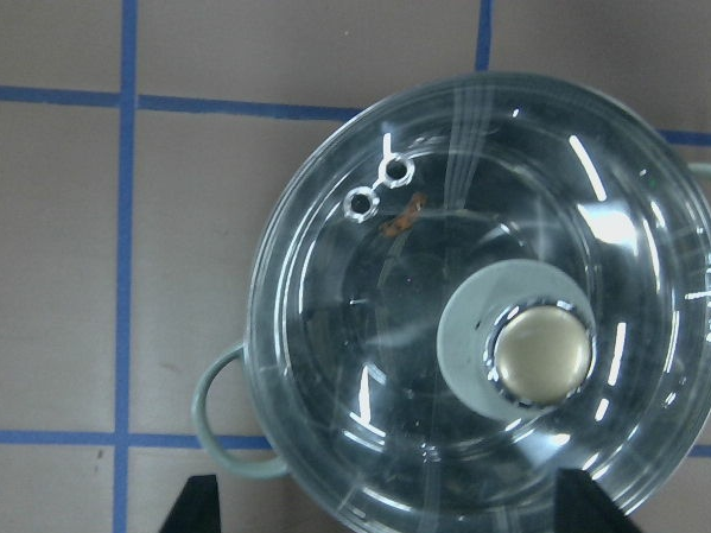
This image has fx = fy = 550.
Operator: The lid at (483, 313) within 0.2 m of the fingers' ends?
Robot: Yes
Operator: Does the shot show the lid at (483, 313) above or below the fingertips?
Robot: Above
